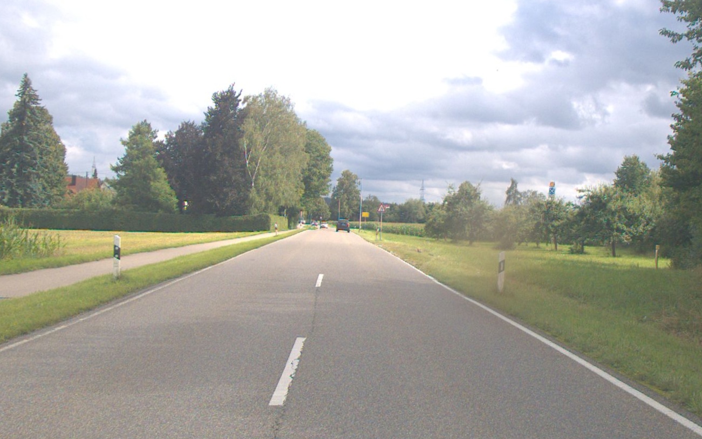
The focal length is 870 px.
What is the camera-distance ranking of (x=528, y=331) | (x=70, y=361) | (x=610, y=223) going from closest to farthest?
(x=70, y=361)
(x=528, y=331)
(x=610, y=223)

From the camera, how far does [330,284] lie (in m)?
19.5

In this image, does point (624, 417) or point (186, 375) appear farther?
point (186, 375)

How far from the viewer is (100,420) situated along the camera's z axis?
6.74 metres

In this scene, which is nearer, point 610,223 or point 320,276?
point 320,276

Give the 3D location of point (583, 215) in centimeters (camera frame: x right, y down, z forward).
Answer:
(2050, -37, 7597)

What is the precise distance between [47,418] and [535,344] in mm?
6109

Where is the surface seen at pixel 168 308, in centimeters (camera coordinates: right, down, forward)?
(-301, 140, 1457)

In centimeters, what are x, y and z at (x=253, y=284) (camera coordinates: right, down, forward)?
(-210, 135, 1903)

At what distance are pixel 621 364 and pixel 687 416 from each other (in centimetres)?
255

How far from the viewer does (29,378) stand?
27.8 ft

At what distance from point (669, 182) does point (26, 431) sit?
123 ft

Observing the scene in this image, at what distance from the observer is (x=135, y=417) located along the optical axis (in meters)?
6.79

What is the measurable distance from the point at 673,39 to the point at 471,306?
7.18 m

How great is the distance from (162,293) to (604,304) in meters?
8.97

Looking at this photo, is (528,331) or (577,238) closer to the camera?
(528,331)

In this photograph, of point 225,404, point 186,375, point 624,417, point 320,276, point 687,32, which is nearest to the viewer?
point 624,417

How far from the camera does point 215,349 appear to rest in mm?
10141

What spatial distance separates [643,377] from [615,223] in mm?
67166

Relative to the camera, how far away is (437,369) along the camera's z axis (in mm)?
8852

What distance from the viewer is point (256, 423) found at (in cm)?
667

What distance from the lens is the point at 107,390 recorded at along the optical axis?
309 inches

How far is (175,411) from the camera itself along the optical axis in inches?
280
